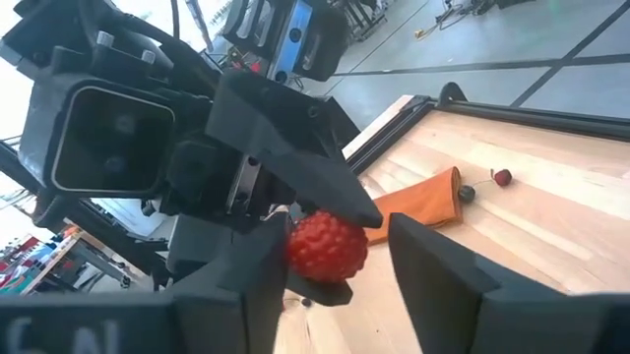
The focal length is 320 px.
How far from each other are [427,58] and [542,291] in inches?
156.69

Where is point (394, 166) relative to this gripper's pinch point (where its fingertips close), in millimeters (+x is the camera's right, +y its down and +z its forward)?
(163, -38, 582)

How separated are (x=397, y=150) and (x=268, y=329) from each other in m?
0.702

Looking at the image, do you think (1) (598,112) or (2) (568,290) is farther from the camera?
(1) (598,112)

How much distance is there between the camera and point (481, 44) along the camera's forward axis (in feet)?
9.703

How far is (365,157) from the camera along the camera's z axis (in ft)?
2.544

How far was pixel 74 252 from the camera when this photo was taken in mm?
2855

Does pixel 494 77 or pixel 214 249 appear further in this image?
pixel 494 77

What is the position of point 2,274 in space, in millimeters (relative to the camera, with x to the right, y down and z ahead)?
(-2755, 876, 2779)

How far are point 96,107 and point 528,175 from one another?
493 mm

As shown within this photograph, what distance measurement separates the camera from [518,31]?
266.8 cm

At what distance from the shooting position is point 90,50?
146mm

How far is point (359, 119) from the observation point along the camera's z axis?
11.498 ft

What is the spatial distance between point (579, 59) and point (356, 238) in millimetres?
2529

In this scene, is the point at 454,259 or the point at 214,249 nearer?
the point at 454,259

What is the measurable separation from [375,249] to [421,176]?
17.0 centimetres

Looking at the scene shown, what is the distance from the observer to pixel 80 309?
0.035 meters

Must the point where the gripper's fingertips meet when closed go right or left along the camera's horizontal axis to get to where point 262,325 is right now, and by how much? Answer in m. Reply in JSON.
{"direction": "left", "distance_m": 0.021}

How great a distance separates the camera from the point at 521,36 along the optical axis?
2.592 metres

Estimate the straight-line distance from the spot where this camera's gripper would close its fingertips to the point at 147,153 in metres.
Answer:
0.098

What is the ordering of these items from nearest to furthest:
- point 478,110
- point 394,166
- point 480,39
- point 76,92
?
1. point 76,92
2. point 478,110
3. point 394,166
4. point 480,39

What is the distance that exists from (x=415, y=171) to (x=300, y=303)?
329 millimetres

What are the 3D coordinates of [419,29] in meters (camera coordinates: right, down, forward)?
(1.508, -2.091, 4.521)

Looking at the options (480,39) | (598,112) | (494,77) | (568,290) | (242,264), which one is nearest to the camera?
(242,264)

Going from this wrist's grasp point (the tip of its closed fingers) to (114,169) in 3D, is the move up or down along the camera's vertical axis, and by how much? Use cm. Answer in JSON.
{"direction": "up", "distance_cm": 2.1}

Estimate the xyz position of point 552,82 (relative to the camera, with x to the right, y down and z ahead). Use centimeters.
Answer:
(145.9, -57.4, 192.3)

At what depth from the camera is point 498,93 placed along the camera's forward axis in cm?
222.0
